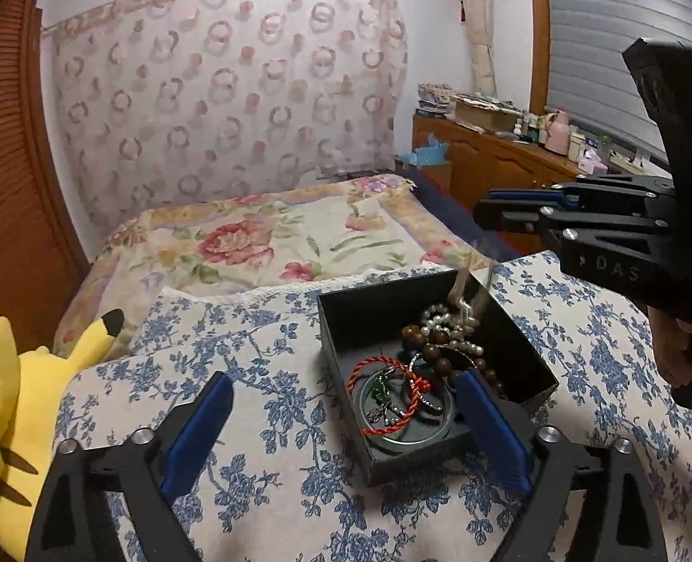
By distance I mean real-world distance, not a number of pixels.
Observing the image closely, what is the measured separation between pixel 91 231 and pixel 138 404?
2101 mm

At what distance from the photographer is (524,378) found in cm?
17.7

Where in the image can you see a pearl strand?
(450, 322)

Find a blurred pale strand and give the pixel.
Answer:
[465, 291]

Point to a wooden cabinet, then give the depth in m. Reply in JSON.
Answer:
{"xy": [499, 163], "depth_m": 1.390}

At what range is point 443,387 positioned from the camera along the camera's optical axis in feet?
0.652

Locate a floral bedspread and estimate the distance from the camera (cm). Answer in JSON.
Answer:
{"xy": [269, 242], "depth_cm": 94.3}

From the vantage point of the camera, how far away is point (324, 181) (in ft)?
6.661

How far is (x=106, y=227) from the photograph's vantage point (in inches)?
60.91

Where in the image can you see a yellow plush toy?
(9, 413)

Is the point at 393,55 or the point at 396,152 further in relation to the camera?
the point at 396,152

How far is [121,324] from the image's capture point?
0.458 m

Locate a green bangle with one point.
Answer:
(408,440)

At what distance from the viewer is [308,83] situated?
1.582 meters

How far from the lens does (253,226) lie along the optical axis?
40.41 inches

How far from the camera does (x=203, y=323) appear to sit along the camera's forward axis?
1.826 ft

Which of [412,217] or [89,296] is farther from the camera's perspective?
[412,217]

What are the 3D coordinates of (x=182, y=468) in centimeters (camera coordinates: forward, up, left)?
(5.8, -4.8, 4.2)

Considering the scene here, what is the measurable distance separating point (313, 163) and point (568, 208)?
77.71 inches

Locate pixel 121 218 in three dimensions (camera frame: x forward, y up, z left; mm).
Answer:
(1566, 432, 1489)

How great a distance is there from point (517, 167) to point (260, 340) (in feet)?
5.039

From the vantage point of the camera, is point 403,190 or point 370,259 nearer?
point 370,259

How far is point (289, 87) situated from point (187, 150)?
0.729 metres
